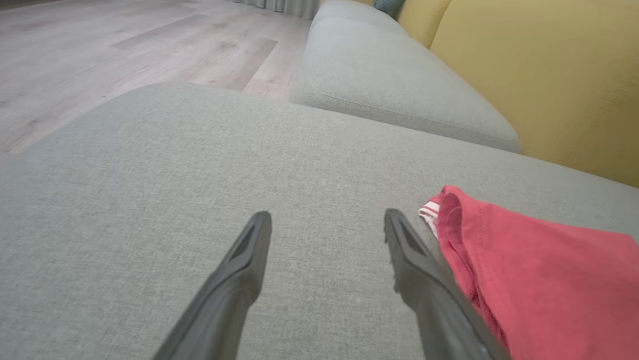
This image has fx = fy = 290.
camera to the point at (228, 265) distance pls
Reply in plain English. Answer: Relative to the camera, the point at (228, 265) sits at a depth of 7.8 centimeters.
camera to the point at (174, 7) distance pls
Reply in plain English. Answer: Relative to the camera, the point at (174, 7) sits at a depth of 248.3 centimeters.
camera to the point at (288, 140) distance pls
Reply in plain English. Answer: Relative to the camera, the point at (288, 140) sits at a depth of 33.3 centimeters.
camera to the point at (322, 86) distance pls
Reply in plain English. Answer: Relative to the camera, the point at (322, 86) sits at a depth of 63.8 centimeters.
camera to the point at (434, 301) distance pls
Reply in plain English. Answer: Relative to the camera, the point at (434, 301) sits at a depth of 7.0 centimeters.
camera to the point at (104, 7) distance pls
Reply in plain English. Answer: Relative to the camera, the point at (104, 7) sits at a depth of 201.7 centimeters.
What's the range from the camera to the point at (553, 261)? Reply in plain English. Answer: Relative to the camera, the point at (553, 261) sits at a depth of 19.4 centimeters.
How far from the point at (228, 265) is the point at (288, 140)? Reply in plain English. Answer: The distance of the point at (288, 140) from the point at (228, 265) is about 26.4 centimeters.
